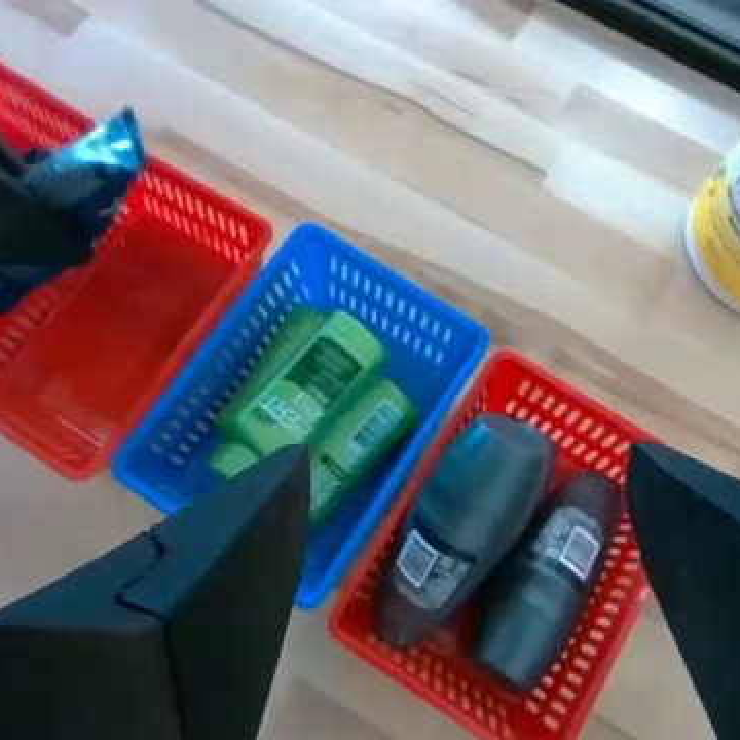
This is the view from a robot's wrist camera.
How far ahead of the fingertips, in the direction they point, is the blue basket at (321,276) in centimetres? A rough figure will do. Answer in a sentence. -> Only counting the approach direction, the blue basket at (321,276) is forward of the fingertip plane by 26 cm.
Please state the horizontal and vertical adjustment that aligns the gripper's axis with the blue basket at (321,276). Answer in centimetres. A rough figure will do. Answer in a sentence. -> The alignment correction needed for the blue basket at (321,276) in the end effector's frame is 6 cm left and 3 cm down.
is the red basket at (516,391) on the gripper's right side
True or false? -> true
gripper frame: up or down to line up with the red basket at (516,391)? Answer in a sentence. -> To aim directly at the red basket at (516,391), the end effector must shift, in its own frame, down.
